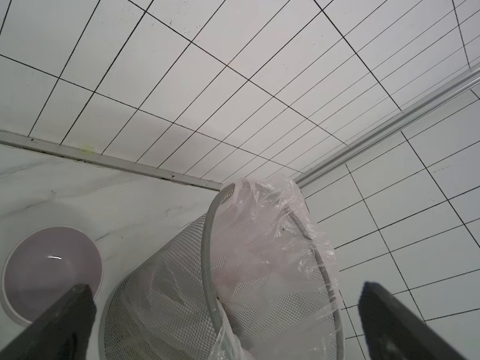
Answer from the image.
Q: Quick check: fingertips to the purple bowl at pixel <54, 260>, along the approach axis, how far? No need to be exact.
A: around 21 centimetres
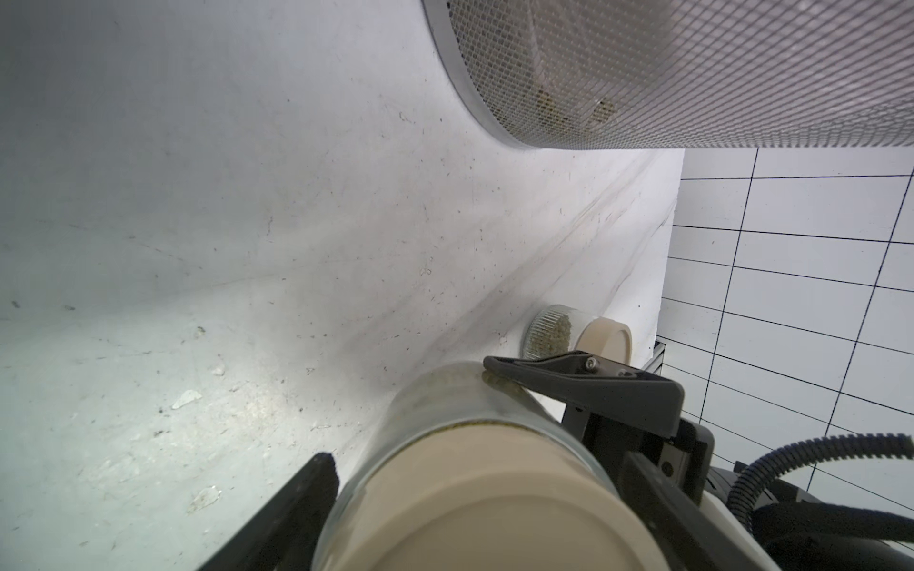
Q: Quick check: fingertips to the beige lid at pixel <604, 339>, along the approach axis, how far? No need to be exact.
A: around 15 centimetres
